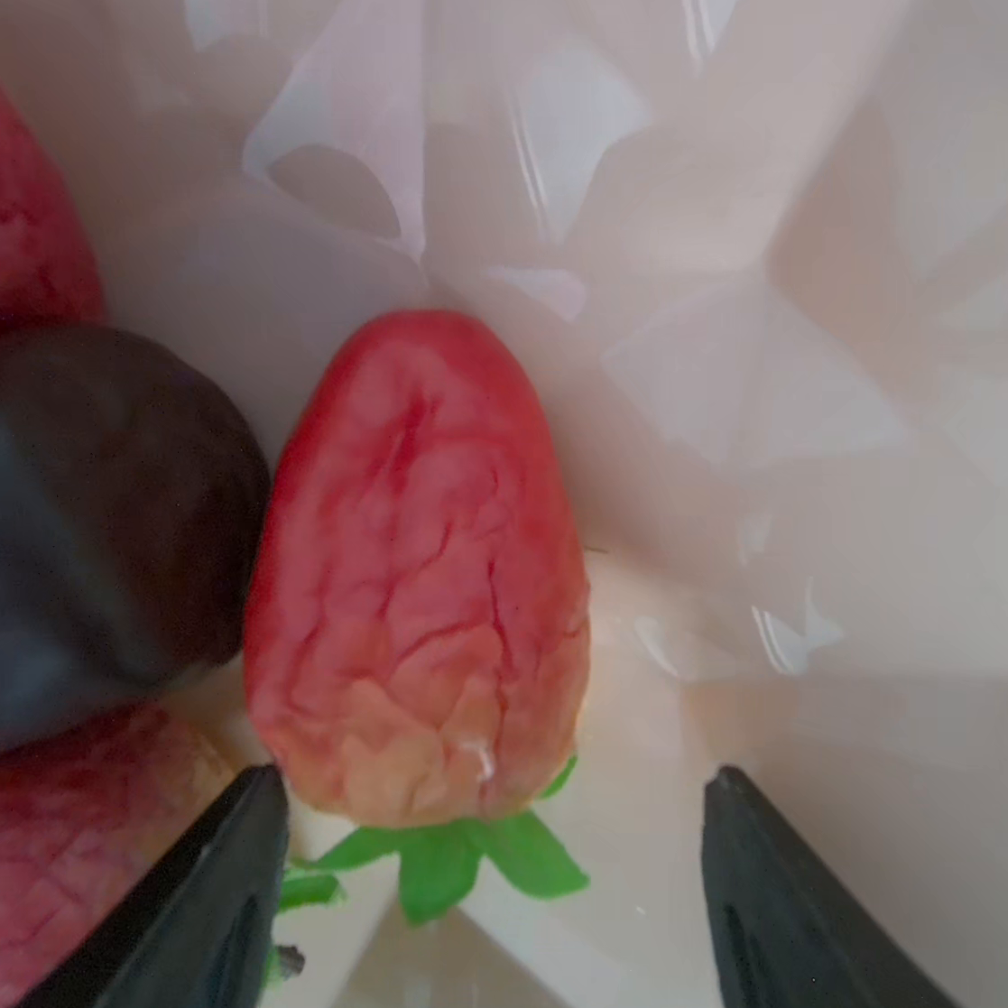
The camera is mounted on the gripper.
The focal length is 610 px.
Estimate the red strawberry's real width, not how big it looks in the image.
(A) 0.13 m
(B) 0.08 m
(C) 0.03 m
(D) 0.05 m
D

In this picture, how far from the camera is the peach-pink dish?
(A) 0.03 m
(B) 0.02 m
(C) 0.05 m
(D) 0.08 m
D

